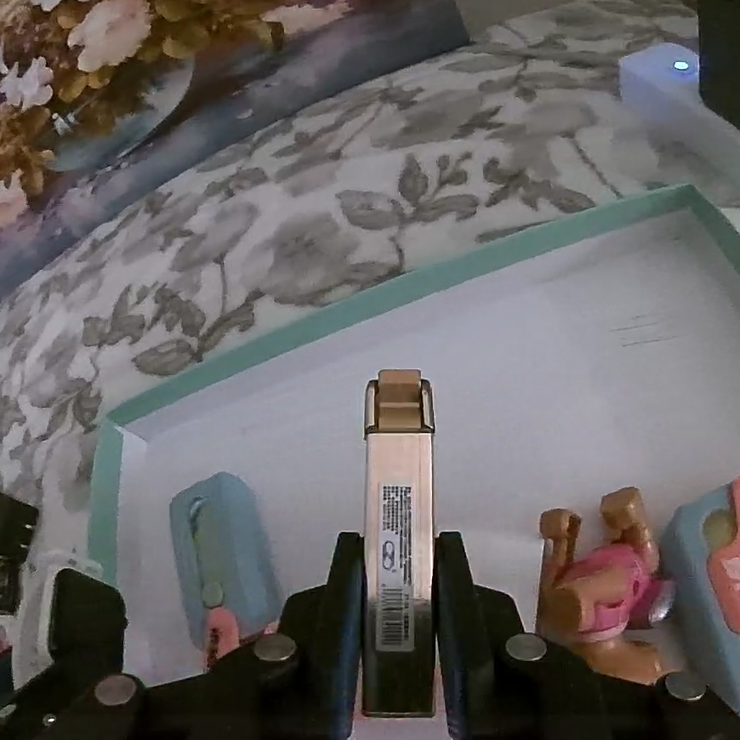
Does the patterned metal lighter located at (x=398, y=543) fail to be farther from the lens than the white power strip located at (x=715, y=134)?
yes
In OpenGL-style texture coordinates with v = 0 at the bottom of the image, which has the greater v, the patterned metal lighter located at (x=398, y=543) or the white power strip located at (x=715, y=134)?
the white power strip
Should I tell a person facing the camera to turn to their left from the white power strip located at (x=715, y=134) to find the patterned metal lighter located at (x=398, y=543)?
no
If the photo were read like a map with north at the top, which of the patterned metal lighter located at (x=398, y=543) or the white power strip located at (x=715, y=134) would be further south?
the patterned metal lighter
If the white power strip located at (x=715, y=134) tows the patterned metal lighter located at (x=398, y=543) behind it, which way is the pair heading in the image, left or right?
right
